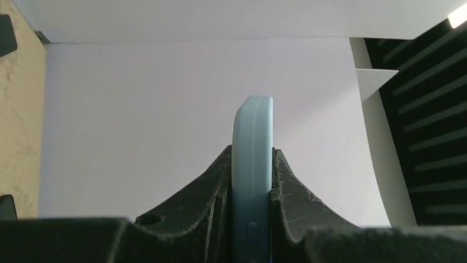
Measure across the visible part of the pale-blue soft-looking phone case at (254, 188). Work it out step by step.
Physical size ≈ 1.2 cm
Edge pixels: (231, 188), (270, 188)
Size in pixels = 270 − 231 = 39 px
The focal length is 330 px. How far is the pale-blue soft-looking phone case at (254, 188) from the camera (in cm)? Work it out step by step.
Distance = focal length × physical size ÷ size in pixels = 330 × 1.2 ÷ 39 = 10.2 cm
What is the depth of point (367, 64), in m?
2.930
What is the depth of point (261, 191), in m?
0.100
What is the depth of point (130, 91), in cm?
90.0
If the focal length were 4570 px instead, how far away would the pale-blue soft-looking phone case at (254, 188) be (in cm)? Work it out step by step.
Distance = focal length × physical size ÷ size in pixels = 4570 × 1.2 ÷ 39 = 140.6 cm
